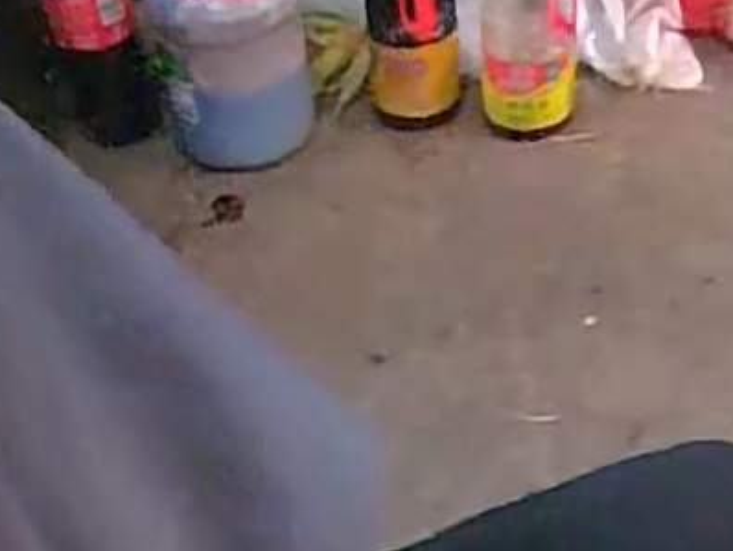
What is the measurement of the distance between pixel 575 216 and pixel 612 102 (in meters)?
0.228

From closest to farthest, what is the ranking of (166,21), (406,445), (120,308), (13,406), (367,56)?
(13,406), (120,308), (406,445), (166,21), (367,56)

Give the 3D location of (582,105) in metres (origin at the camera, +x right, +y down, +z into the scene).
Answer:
(0.262, -0.204, 1.391)

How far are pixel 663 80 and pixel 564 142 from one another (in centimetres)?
16.6

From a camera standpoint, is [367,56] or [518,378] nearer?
[518,378]

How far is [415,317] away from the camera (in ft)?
3.909

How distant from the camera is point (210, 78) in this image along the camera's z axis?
1.278 m

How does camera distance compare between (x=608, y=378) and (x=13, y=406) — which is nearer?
(x=13, y=406)

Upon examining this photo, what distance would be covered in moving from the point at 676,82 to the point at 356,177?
16.82 inches

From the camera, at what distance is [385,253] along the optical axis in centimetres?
123.3

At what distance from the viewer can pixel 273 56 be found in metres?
1.259

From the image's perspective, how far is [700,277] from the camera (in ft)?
3.855

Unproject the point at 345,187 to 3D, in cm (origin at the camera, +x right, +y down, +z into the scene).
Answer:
(-2.4, -10.0, 130.7)

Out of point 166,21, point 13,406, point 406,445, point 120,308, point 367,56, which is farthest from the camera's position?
point 367,56

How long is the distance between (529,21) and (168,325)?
1109mm

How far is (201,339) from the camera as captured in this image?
31.3 centimetres

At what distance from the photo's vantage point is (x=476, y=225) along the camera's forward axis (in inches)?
49.38

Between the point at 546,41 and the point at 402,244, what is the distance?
11.85 inches

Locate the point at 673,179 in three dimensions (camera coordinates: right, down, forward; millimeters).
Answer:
(349, -109, 1301)

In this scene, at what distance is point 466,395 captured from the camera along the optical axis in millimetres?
1148

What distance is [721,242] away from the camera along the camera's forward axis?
121.0 centimetres

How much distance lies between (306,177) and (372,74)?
20.1 cm

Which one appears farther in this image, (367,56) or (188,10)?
(367,56)
